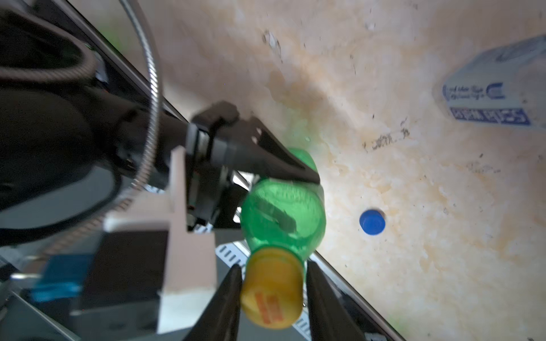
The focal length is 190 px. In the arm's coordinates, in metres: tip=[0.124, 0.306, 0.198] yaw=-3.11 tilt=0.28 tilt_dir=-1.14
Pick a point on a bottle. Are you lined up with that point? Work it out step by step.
Bottle: pixel (283, 214)
Going straight down, the gripper lands at: (276, 276)
Gap right in the picture ~ 0.001 m
Gap up in the picture ~ 0.015 m
Picture right, in the arm's axes = (cos(yaw), sin(yaw)) = (cos(-3.11), sin(-3.11)) = (-1.000, -0.032)
Picture up, in the arm's axes = (-sin(yaw), cos(yaw)) = (0.032, -1.000)
Move = gap right * picture right + gap up * picture up = 0.001 * (-1.000, -0.032) + 0.015 * (0.032, -1.000) = (-0.001, -0.015) m
Target = tip + move = (0.124, 0.306) + (-0.001, -0.015) = (0.123, 0.291) m
Length of the move = sqrt((-0.001)**2 + (-0.015)**2) = 0.015 m
Lined up (within 0.02 m)? 0.015 < 0.02, so yes
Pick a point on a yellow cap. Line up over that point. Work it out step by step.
Yellow cap: pixel (272, 293)
Going straight down, the gripper lands at: (276, 276)
Gap right in the picture ~ 0.000 m
Gap up in the picture ~ 0.005 m, after correcting for the viewing angle (in raw pixels, the point is below the landing spot)
Picture right, in the arm's axes = (cos(yaw), sin(yaw)) = (cos(-3.11), sin(-3.11)) = (-1.000, -0.032)
Picture up, in the arm's axes = (-sin(yaw), cos(yaw)) = (0.032, -1.000)
Move = gap right * picture right + gap up * picture up = 0.000 * (-1.000, -0.032) + 0.005 * (0.032, -1.000) = (0.000, -0.005) m
Target = tip + move = (0.124, 0.306) + (0.000, -0.005) = (0.124, 0.301) m
Length of the move = sqrt(0.000**2 + (-0.005)**2) = 0.005 m
Lined up before moving (within 0.02 m)? 0.005 < 0.02, so yes
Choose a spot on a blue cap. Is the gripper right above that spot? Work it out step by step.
Blue cap: pixel (372, 220)
Going straight down, the gripper lands at: (276, 276)
Gap right in the picture ~ 0.117 m
Gap up in the picture ~ -0.055 m, after correcting for the viewing angle (in raw pixels, the point is above the landing spot)
Picture right, in the arm's axes = (cos(yaw), sin(yaw)) = (cos(-3.11), sin(-3.11)) = (-1.000, -0.032)
Picture up, in the arm's axes = (-sin(yaw), cos(yaw)) = (0.032, -1.000)
Move = gap right * picture right + gap up * picture up = 0.117 * (-1.000, -0.032) + (-0.055) * (0.032, -1.000) = (-0.119, 0.051) m
Target = tip + move = (0.124, 0.306) + (-0.119, 0.051) = (0.005, 0.357) m
Length of the move = sqrt((-0.119)**2 + 0.051**2) = 0.129 m
Lined up (within 0.02 m)? 0.129 >= 0.02, so no
